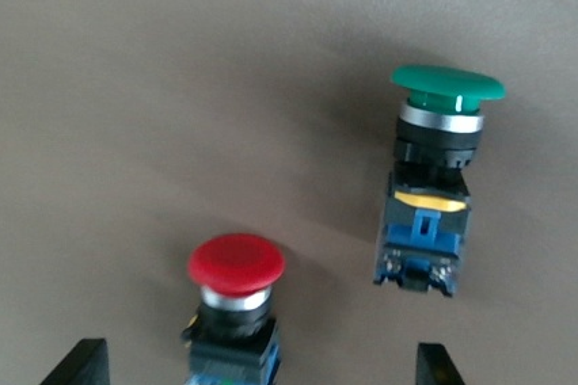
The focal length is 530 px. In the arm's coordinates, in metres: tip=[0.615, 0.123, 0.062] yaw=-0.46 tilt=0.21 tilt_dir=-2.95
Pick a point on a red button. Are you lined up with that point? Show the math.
Red button: pixel (234, 315)
Where the gripper would land: (303, 261)
Offset right in the image ≈ -0.023 m
Offset up in the image ≈ -0.012 m
Image right, in the arm's axes = (cos(yaw), sin(yaw)) = (cos(-0.46), sin(-0.46)) = (0.896, -0.444)
Image up, in the arm's axes = (-sin(yaw), cos(yaw)) = (0.444, 0.896)
Move = offset right × image right + offset up × image up = -0.023 × (0.896, -0.444) + (-0.012) × (0.444, 0.896) = (-0.026, -0.001) m
Target = tip + move = (0.615, 0.123) + (-0.026, -0.001) = (0.589, 0.122) m
Length of the move = √((-0.026)² + (-0.001)²) = 0.026 m
Lined up (within 0.02 m)? 0.026 ≥ 0.02, so no
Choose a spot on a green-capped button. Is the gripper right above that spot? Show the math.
Green-capped button: pixel (441, 163)
Where the gripper would land: (303, 261)
Offset right in the image ≈ 0.053 m
Offset up in the image ≈ 0.054 m
Image right, in the arm's axes = (cos(yaw), sin(yaw)) = (cos(-0.46), sin(-0.46)) = (0.896, -0.444)
Image up, in the arm's axes = (-sin(yaw), cos(yaw)) = (0.444, 0.896)
Move = offset right × image right + offset up × image up = 0.053 × (0.896, -0.444) + 0.054 × (0.444, 0.896) = (0.071, 0.025) m
Target = tip + move = (0.615, 0.123) + (0.071, 0.025) = (0.686, 0.148) m
Length of the move = √(0.071² + 0.025²) = 0.075 m
Lined up (within 0.02 m)? 0.075 ≥ 0.02, so no
